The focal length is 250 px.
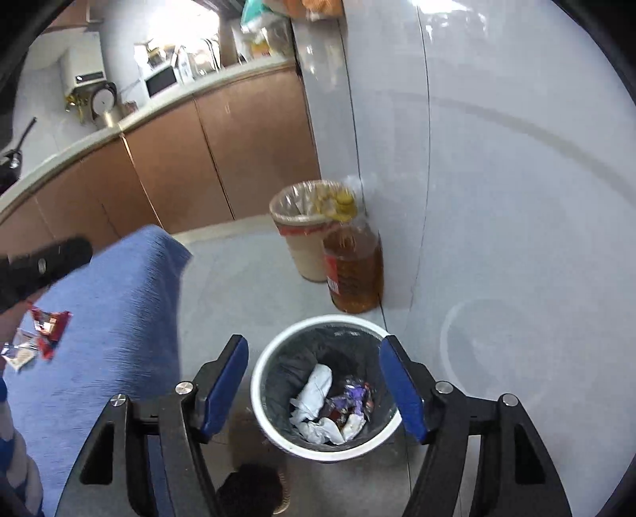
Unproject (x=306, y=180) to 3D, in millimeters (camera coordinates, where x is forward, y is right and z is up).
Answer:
(1035, -34, 431)

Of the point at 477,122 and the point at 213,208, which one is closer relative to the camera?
the point at 477,122

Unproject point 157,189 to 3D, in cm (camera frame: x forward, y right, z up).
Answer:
(100.5, -79.7, 44.6)

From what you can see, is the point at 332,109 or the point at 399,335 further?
the point at 332,109

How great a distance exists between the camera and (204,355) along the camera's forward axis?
0.724 meters

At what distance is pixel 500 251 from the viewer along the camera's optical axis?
0.137 metres

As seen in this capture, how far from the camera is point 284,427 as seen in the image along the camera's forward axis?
33.4 cm

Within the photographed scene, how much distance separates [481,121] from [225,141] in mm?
1023

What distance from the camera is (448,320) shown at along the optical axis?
0.823 ft

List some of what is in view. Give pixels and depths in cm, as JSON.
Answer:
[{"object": "large oil bottle", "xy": [354, 271], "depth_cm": 64.2}, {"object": "tiled wall", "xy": [517, 199], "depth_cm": 10.6}, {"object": "black liner", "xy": [281, 426], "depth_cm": 32.4}, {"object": "beige lined bin", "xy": [306, 239], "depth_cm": 72.8}]

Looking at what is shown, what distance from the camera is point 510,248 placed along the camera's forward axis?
4.87 inches

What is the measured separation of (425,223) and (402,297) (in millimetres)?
218

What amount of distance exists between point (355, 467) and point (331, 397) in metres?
0.201

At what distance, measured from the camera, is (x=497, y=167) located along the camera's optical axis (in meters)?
0.118

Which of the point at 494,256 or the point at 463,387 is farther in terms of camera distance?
the point at 463,387

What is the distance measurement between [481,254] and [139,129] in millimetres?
1317

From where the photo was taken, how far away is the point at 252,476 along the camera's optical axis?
1.267ft

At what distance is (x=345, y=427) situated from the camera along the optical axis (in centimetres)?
39.4
